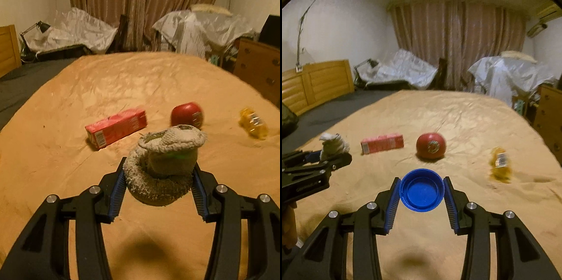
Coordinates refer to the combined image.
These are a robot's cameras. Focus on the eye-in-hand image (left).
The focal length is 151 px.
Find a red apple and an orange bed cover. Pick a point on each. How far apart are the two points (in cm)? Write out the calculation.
Red apple: at (188, 114), depth ≈ 30.3 cm
Orange bed cover: at (59, 159), depth ≈ 24.2 cm
Offset in the image plane ≈ 26.9 cm
Depth offset = 30.3 - 24.2 = 6.1 cm
Distance = sqrt(offset in the image plane^2 + depth offset^2) = sqrt(26.9^2 + 6.1^2) = 27.6 cm
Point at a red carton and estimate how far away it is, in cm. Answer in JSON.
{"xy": [116, 127], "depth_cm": 28.8}
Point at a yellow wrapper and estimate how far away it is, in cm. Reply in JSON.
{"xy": [254, 123], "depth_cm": 32.8}
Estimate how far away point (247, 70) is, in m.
1.341
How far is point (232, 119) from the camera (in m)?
0.397
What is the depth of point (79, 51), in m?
1.276
